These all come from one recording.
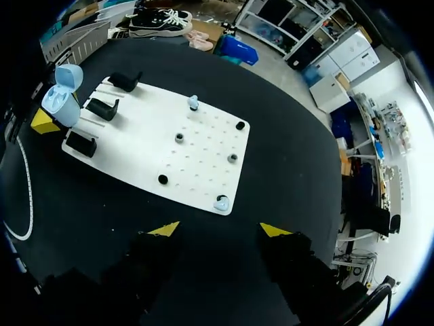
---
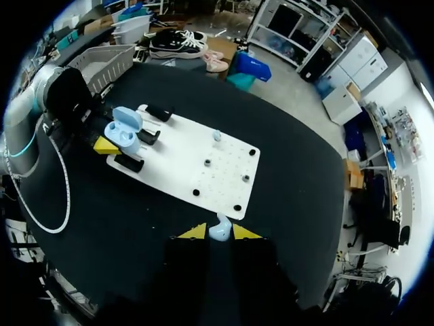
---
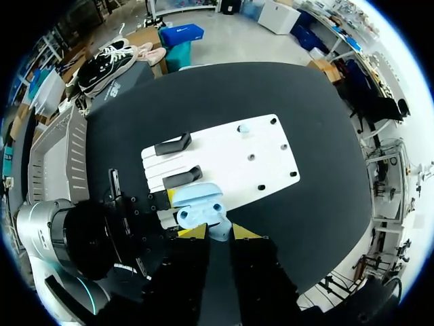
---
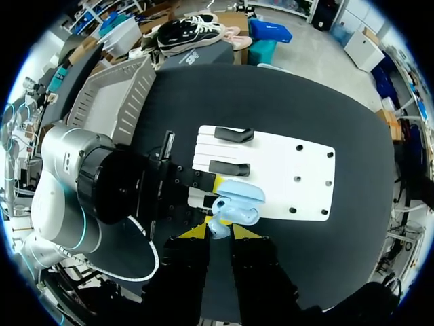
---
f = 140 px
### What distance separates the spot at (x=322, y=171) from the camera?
9.5in

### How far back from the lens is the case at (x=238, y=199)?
5.4in

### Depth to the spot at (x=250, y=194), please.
5.1in

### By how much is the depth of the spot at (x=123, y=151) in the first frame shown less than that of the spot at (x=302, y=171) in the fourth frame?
3.4in

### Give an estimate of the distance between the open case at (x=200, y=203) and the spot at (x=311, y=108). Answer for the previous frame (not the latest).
15.4in

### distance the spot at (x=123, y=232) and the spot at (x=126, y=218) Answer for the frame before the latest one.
0.7in

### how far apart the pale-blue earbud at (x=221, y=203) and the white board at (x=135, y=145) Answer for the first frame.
5.3in

